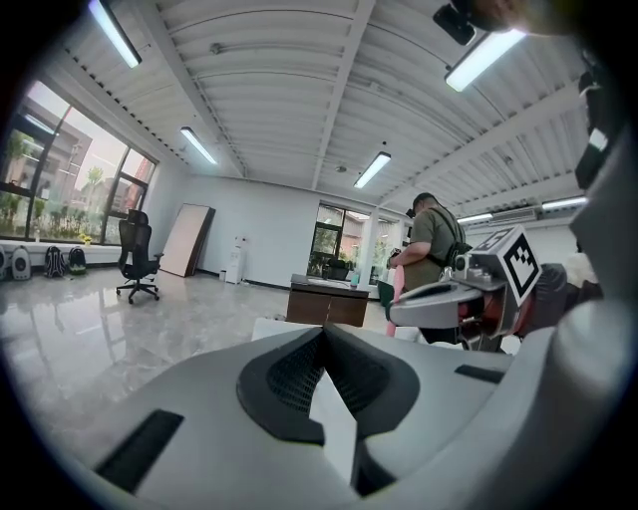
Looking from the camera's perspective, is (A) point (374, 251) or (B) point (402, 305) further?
(A) point (374, 251)

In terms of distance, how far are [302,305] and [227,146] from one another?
2967 millimetres

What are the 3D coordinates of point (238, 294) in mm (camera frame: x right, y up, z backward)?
(-1467, -728, -2476)

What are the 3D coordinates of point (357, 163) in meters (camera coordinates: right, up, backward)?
(0.662, 1.608, -2.395)

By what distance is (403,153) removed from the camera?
1.85m

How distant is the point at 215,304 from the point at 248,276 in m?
1.46

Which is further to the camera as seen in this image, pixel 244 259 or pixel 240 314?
pixel 244 259

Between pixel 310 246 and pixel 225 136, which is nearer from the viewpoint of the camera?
pixel 225 136

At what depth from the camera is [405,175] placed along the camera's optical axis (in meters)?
2.38

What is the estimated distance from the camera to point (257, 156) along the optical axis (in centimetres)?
255.1

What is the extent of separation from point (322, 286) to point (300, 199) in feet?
9.37

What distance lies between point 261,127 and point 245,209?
200.7 centimetres

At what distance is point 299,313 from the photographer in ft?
4.08

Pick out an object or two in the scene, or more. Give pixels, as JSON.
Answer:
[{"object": "toothbrush", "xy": [399, 283]}]

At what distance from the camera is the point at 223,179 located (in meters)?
3.23

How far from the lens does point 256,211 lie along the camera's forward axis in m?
3.38

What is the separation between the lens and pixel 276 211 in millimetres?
3469

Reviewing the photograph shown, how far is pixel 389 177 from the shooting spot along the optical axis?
2.58 metres
